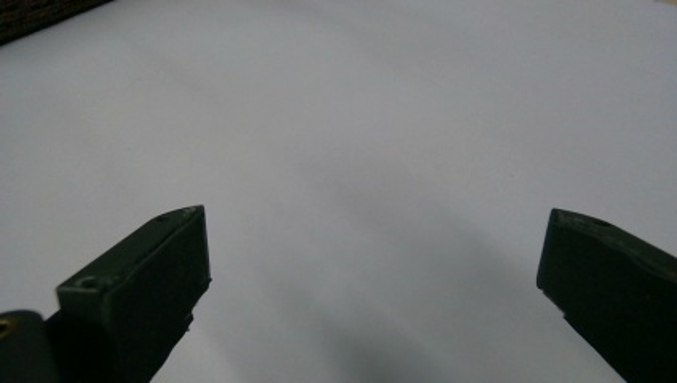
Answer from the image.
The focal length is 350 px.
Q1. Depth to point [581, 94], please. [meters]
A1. Depth: 0.223 m.

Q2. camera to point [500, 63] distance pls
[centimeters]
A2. Approximately 24.8 cm.

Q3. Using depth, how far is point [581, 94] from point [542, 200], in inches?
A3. It comes to 3.8 in.

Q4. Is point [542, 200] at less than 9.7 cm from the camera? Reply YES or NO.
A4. NO

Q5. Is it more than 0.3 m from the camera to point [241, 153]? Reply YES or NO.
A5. NO

